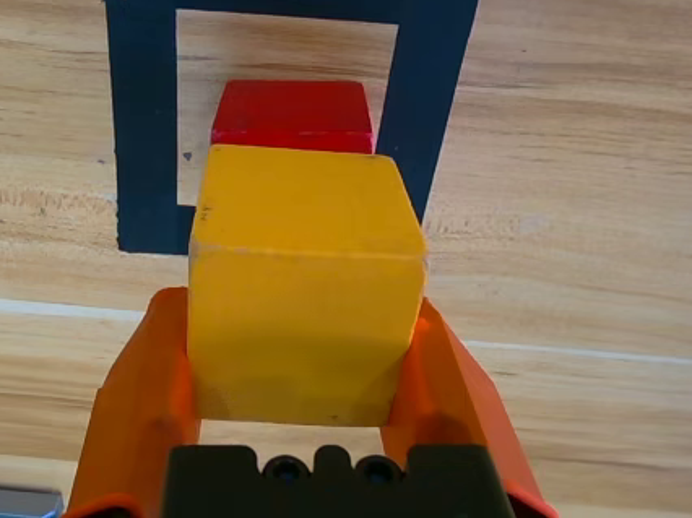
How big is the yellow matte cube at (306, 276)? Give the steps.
Physical span ≈ 5.7 cm
Endpoints: (298, 423), (314, 151)
Span in the image = √((314 - 298)² + (423 - 151)²) = 272 px
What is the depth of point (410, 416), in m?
0.112
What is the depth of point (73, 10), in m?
0.179
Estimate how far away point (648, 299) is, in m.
0.224
